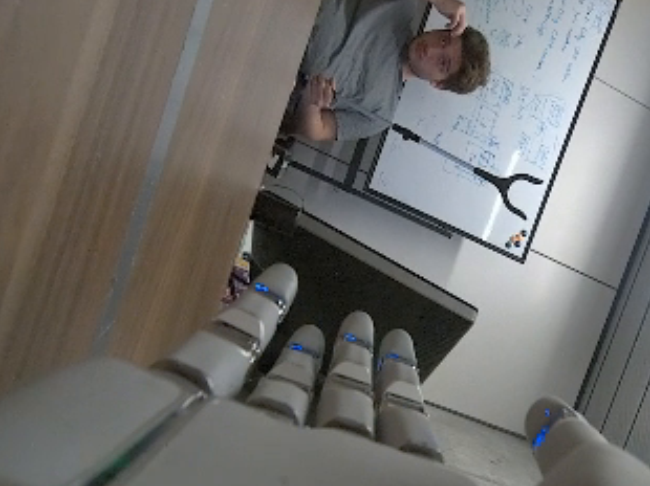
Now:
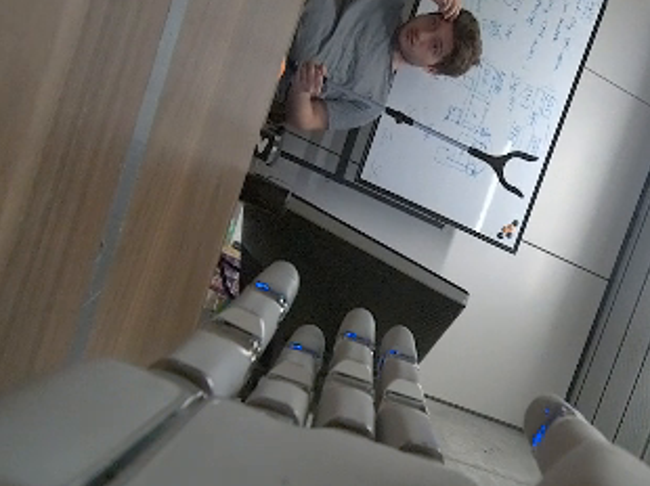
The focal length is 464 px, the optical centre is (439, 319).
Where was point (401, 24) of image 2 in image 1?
[410, 37]
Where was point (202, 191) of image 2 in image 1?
[215, 211]
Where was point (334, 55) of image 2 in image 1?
[344, 67]
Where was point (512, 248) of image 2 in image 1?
[520, 256]
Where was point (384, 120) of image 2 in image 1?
[392, 135]
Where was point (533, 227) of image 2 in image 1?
[542, 236]
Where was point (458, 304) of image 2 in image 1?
[466, 320]
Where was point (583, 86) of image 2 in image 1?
[593, 95]
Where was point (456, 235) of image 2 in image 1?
[462, 245]
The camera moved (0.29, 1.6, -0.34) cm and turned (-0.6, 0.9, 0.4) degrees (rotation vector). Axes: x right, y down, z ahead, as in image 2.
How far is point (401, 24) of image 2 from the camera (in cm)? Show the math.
Match in image 1: (410, 37)
Lens distortion: small, but non-square pixels can throw off triangulation
Estimated depth ≈ 165.3 cm
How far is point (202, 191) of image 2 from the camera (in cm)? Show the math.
Match in image 1: (215, 211)
Lens distortion: small, but non-square pixels can throw off triangulation
Estimated depth ≈ 38.5 cm
